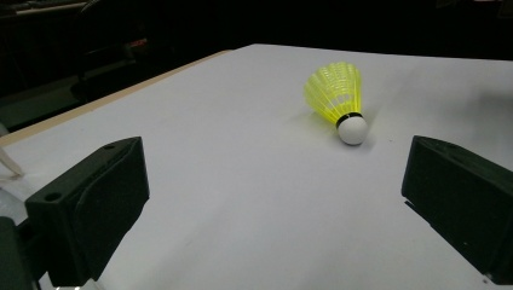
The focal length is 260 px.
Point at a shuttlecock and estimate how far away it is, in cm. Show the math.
Position in the image: (332, 86)
Endpoints: (312, 108), (360, 101)
Span in pixels = sqrt((360 - 312)**2 + (108 - 101)**2) = 49 px
Actual span ~ 5.0 cm
Distance from the camera = focal length * actual span / span in pixels = 260 * 5.0 / 49 = 26.5 cm
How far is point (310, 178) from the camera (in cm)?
22.0
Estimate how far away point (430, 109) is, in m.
0.298
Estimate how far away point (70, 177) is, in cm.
6.3
